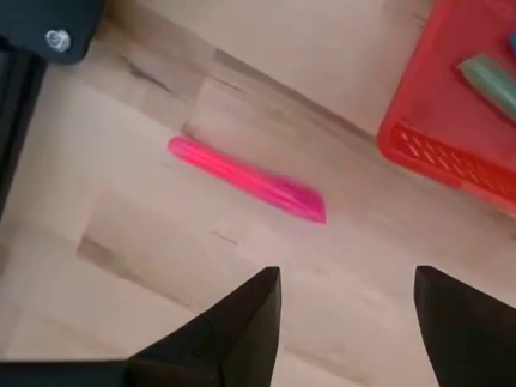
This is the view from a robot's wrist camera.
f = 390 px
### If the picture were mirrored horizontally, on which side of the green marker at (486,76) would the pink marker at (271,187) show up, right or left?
right

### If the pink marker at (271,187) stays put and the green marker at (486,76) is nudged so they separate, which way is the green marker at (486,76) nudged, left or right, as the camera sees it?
right

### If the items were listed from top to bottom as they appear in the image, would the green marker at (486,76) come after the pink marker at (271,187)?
no

